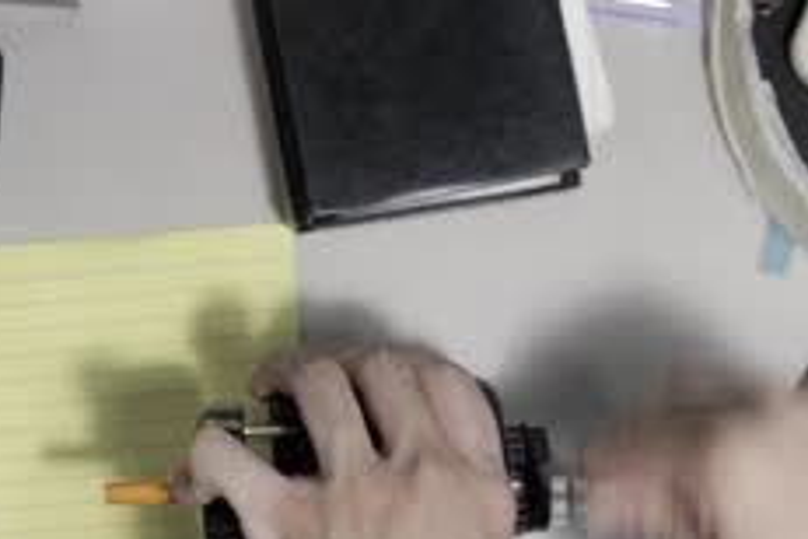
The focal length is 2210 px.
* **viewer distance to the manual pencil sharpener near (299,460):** 0.75 m
